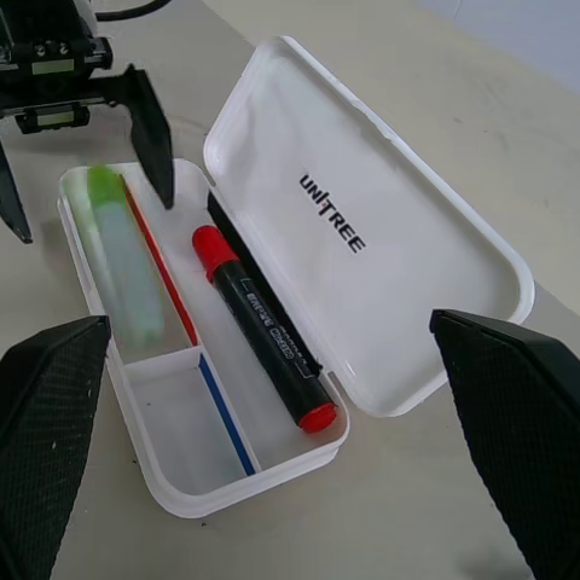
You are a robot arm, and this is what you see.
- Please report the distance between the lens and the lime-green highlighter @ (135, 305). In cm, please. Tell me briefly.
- The lime-green highlighter @ (135, 305) appears at a camera distance of 24.0 centimetres.
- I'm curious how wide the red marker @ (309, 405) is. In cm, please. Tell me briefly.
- Edge to edge, the red marker @ (309, 405) spans 1.7 centimetres.
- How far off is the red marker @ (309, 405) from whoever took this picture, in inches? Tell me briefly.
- The camera sees the red marker @ (309, 405) at a depth of 7.9 inches.
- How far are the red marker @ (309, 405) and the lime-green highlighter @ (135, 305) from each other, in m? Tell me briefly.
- The red marker @ (309, 405) and the lime-green highlighter @ (135, 305) sit about 0.099 metres from each other.
